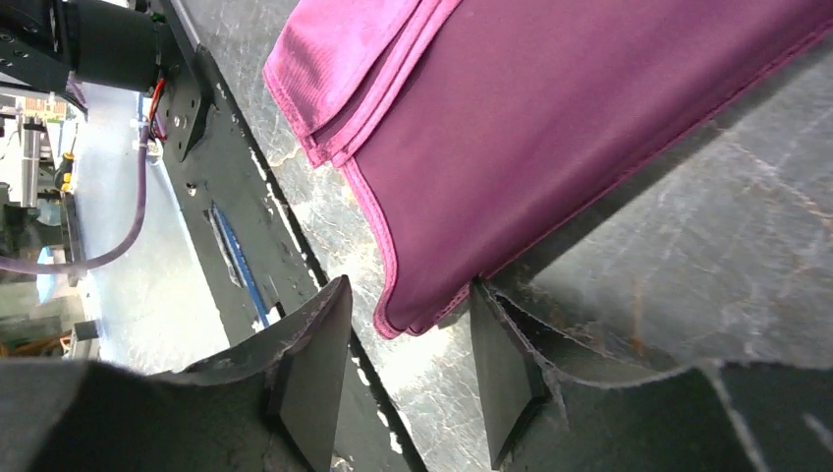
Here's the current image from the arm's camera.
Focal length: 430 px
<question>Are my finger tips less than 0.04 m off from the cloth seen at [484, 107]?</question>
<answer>no</answer>
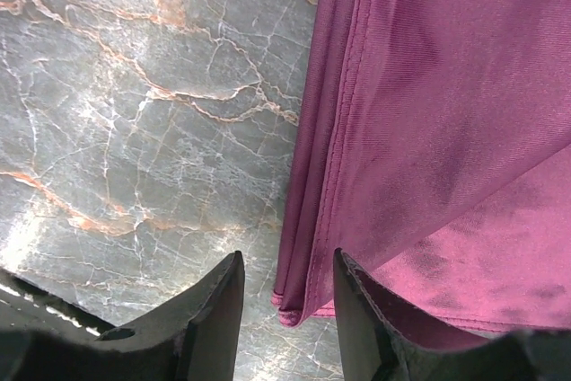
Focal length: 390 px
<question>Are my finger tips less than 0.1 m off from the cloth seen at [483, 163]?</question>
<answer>yes</answer>
